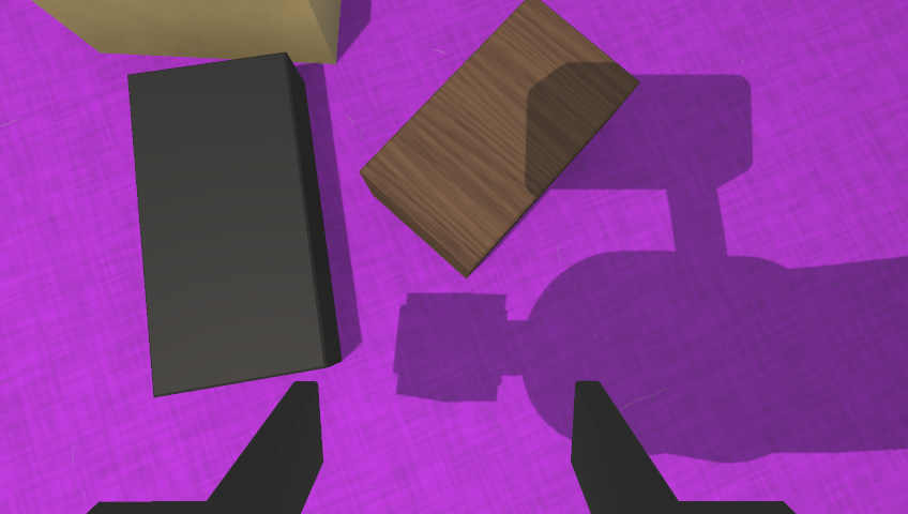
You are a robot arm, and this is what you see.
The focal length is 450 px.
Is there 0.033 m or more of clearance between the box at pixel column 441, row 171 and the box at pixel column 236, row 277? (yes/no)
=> No.
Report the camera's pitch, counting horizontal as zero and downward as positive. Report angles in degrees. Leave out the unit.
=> 82
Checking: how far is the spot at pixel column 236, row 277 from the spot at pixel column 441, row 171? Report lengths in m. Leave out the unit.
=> 0.074
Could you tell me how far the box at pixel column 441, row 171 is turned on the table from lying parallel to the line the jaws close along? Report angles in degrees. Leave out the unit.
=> 48
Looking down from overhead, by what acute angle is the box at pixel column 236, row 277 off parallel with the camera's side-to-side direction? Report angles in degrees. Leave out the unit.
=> 80
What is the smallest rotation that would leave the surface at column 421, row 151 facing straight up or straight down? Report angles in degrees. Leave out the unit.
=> 0
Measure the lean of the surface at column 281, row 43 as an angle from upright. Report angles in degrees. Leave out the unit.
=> 0
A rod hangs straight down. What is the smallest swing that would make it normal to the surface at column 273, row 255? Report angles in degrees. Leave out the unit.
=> 0
